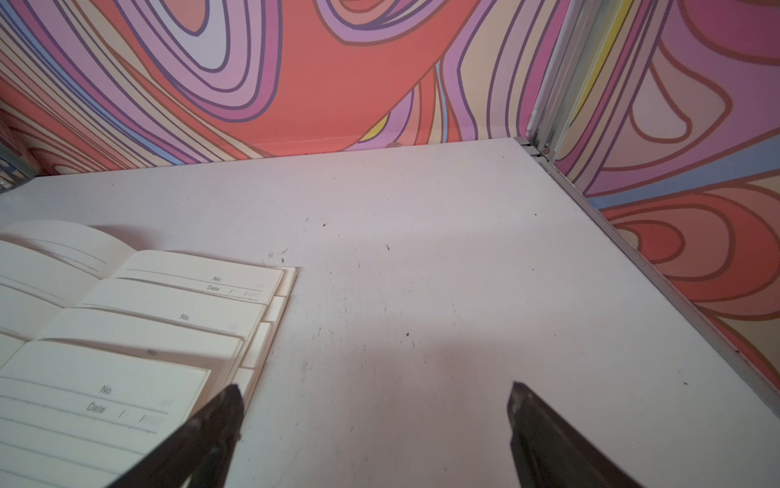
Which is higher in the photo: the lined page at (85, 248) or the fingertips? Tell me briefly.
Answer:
The lined page at (85, 248) is higher in the photo.
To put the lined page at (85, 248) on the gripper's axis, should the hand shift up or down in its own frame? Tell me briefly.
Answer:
Move the gripper down.
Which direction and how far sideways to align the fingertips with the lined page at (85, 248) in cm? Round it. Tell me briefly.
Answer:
27 cm left, more or less.
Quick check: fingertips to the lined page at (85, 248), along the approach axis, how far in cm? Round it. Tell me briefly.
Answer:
Approx. 16 cm.
